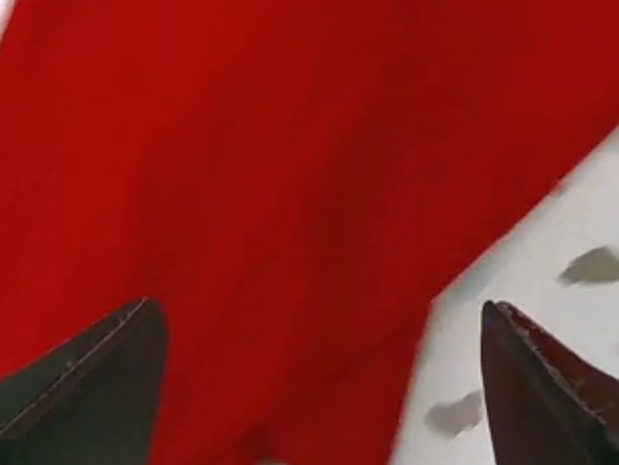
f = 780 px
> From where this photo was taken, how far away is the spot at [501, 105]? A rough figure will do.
23 cm
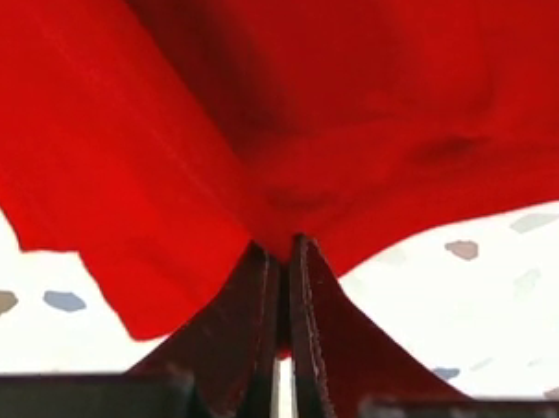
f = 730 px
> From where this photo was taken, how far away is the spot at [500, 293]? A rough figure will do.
24 cm
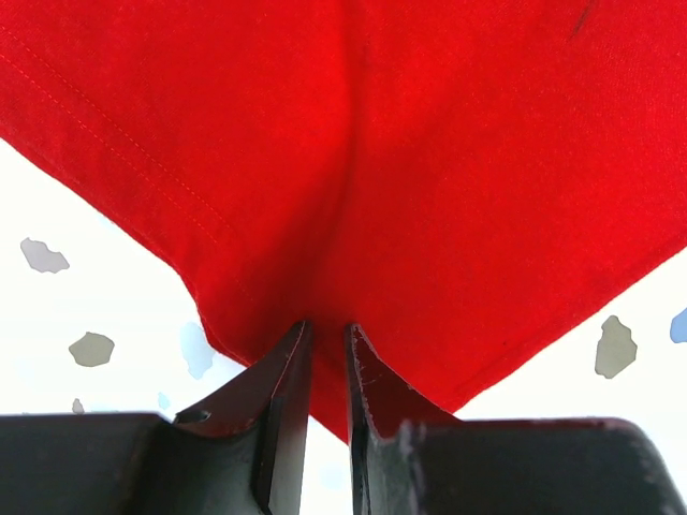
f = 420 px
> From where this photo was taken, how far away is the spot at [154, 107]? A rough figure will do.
13 cm
